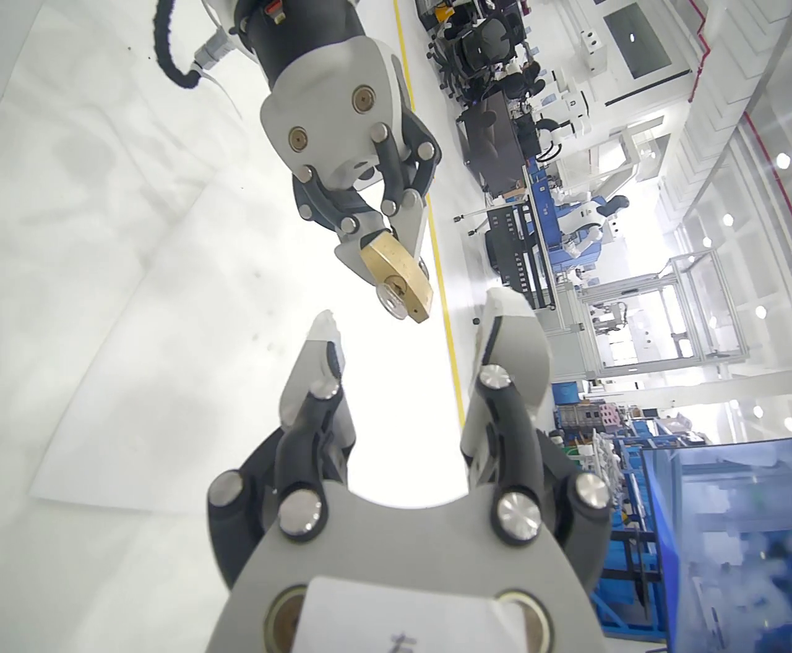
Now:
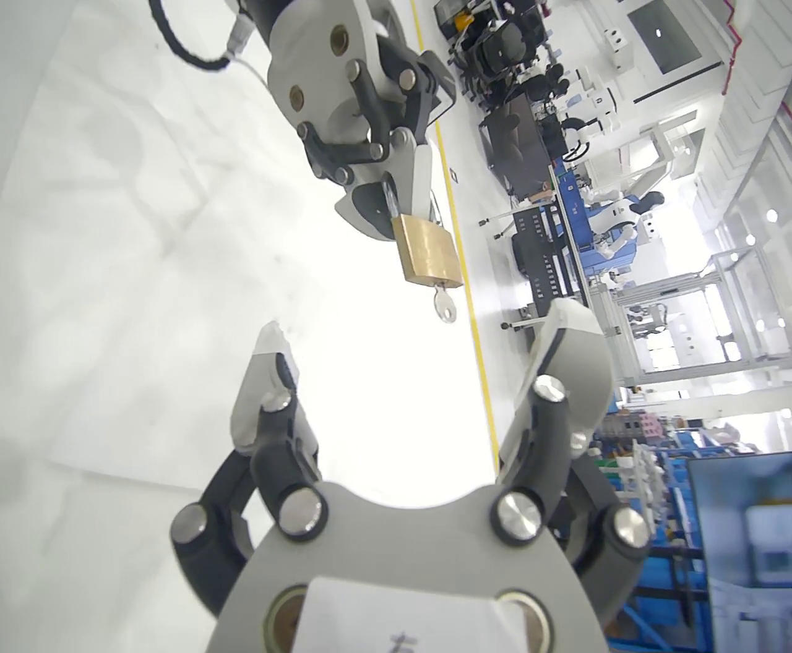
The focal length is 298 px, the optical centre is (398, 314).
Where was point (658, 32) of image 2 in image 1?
[632, 37]
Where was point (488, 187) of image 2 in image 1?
[463, 183]
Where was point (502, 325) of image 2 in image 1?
[474, 320]
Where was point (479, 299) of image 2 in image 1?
[452, 295]
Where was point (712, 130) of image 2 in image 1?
[677, 135]
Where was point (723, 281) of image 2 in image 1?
[679, 282]
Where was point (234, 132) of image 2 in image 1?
[212, 143]
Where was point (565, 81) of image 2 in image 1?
[541, 82]
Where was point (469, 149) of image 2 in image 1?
[446, 143]
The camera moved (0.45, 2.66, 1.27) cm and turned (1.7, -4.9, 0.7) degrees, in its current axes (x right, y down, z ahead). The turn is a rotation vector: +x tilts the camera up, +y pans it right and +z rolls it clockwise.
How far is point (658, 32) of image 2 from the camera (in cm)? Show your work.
Same point in image 1: (632, 37)
Lens distortion: too large to triangulate
Estimated depth ≈ 470.4 cm
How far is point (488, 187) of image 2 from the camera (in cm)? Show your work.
Same point in image 1: (463, 183)
Lens distortion: small
Without the rotation = (463, 183) rotated by (-1.7, 4.9, -0.7) degrees = (488, 190)
Shift in y = 190 − 187 = 3 px, too small to triangulate
Estimated depth ≈ 360.8 cm
